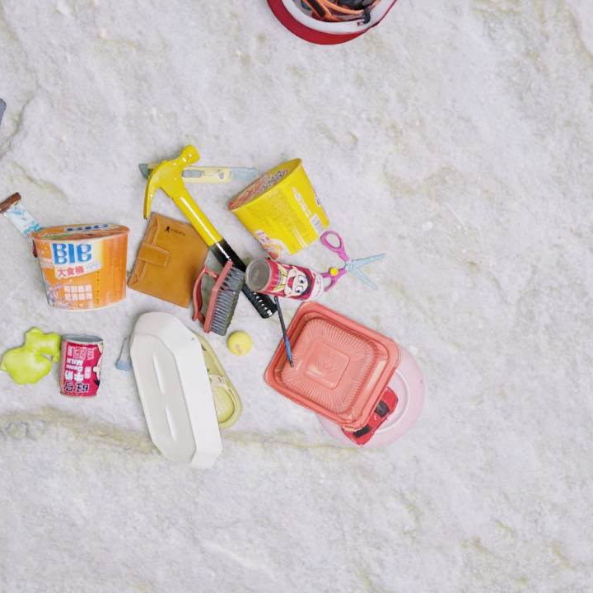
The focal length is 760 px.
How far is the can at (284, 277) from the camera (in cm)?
118.6
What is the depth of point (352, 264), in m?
1.233
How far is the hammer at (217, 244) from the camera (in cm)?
119.5
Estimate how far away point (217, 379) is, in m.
1.181
